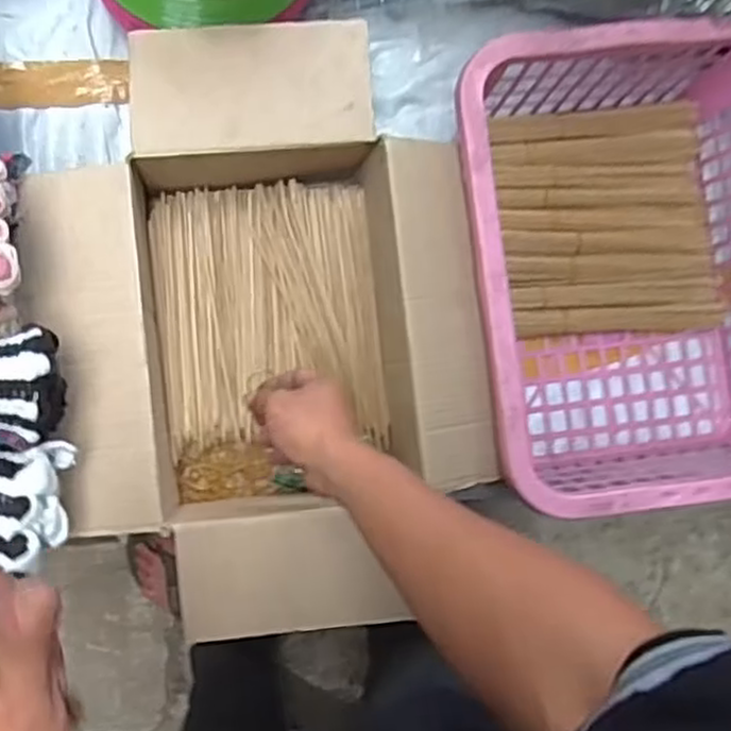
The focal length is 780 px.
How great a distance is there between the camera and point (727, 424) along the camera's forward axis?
0.832m

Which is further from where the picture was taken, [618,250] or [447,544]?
[618,250]

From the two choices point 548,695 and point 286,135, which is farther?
point 286,135

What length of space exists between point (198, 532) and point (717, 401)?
1.787ft

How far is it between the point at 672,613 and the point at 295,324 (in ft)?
2.876

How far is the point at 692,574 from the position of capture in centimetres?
128.4

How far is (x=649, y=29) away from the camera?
0.689m

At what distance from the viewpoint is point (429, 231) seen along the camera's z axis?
2.161ft

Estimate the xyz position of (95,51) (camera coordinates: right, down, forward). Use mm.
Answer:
(-264, -305, 729)

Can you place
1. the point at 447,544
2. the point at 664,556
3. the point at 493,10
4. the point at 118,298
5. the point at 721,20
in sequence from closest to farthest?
the point at 447,544 → the point at 118,298 → the point at 721,20 → the point at 493,10 → the point at 664,556

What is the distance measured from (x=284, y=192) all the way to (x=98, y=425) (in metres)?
0.278

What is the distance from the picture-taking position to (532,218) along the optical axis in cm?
78.7

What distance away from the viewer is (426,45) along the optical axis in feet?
2.568

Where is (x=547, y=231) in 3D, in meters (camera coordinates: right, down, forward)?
(0.172, -0.132, 0.788)

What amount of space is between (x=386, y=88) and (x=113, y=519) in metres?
0.482

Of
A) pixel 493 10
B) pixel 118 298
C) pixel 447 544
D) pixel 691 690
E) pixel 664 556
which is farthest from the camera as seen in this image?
pixel 664 556

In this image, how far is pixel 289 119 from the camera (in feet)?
2.049

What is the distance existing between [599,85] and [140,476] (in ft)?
1.825

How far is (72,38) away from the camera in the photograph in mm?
722

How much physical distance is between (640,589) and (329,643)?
496 mm

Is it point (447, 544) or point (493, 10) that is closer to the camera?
point (447, 544)

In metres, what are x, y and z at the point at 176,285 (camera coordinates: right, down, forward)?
(-0.178, -0.075, 0.710)

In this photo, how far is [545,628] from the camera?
1.244 feet
